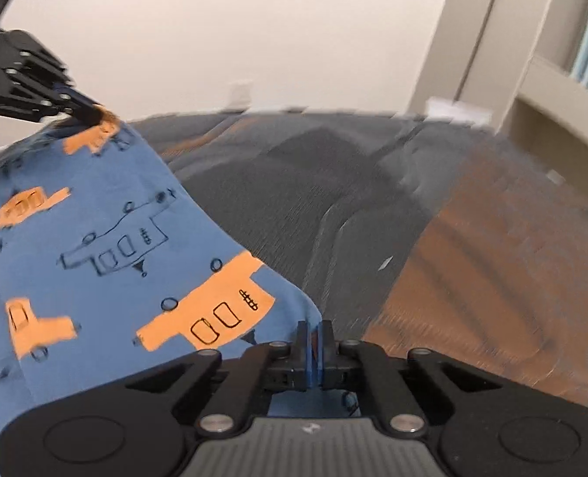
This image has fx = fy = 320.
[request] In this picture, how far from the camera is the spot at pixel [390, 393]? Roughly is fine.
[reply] 6 centimeters
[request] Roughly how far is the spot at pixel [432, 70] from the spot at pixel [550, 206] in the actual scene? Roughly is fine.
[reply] 129 centimeters
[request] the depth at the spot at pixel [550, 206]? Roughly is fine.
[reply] 49 centimeters
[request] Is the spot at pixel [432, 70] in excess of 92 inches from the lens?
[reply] No
